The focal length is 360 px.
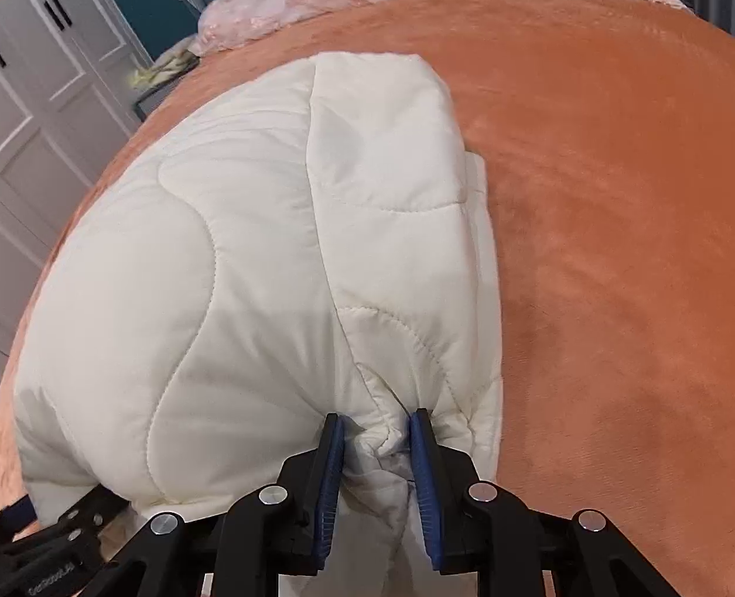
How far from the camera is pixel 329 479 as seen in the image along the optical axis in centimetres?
8.1

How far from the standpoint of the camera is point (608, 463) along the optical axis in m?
0.11

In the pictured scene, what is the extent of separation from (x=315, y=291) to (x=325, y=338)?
0.050ft

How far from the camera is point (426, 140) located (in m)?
0.13

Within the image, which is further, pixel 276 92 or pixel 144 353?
pixel 276 92

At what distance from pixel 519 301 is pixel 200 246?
138 mm

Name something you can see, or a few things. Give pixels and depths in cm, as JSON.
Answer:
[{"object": "white quilted jacket", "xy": [257, 271], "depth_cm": 11.1}, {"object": "orange blanket", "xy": [638, 236], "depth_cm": 16.0}]

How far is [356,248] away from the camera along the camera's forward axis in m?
0.12

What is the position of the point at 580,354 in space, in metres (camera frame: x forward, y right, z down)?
(0.138, 0.093, 0.022)

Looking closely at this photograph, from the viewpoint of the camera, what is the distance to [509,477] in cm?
12.1

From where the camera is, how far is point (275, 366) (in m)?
0.11

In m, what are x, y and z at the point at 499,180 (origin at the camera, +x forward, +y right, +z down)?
(0.211, 0.082, -0.076)

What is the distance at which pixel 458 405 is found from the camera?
0.12m

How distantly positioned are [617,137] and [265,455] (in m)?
0.30

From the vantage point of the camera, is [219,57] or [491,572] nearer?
[491,572]

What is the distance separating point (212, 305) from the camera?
10.4 centimetres

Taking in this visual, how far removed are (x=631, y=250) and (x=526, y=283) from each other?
0.221ft

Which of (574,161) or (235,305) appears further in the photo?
(574,161)
